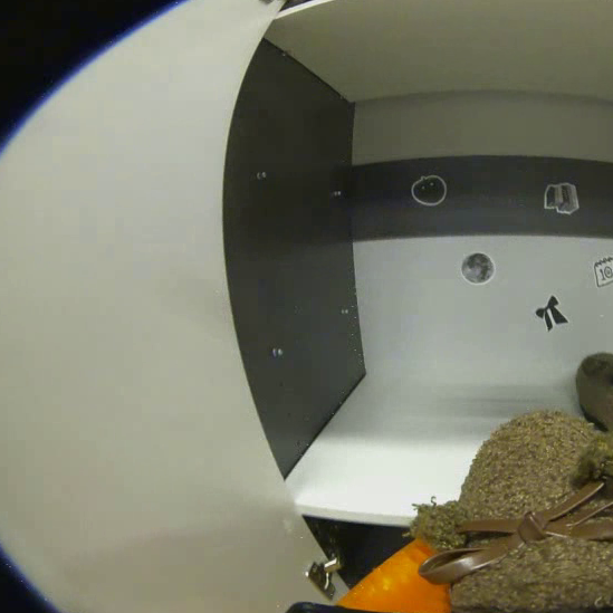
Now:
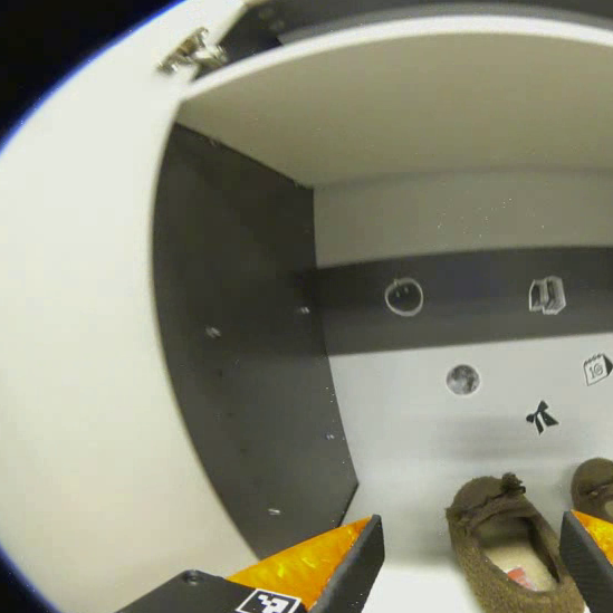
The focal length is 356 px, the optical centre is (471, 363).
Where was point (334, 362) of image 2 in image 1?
[358, 246]
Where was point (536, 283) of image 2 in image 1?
[552, 186]
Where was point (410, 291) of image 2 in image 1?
[435, 186]
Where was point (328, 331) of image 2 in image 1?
[356, 218]
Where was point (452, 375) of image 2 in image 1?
[468, 263]
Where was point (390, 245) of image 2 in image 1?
[420, 147]
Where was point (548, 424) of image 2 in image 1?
[557, 321]
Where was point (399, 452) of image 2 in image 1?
[410, 339]
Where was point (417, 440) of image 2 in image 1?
[429, 327]
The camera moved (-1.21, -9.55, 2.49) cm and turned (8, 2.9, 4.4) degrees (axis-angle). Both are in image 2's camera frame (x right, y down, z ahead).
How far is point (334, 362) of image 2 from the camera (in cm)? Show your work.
Match in image 1: (358, 246)
Lens distortion: too large to triangulate
Estimated depth ≈ 40.8 cm
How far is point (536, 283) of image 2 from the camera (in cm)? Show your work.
Match in image 1: (552, 186)
Lens distortion: too large to triangulate
Estimated depth ≈ 40.7 cm
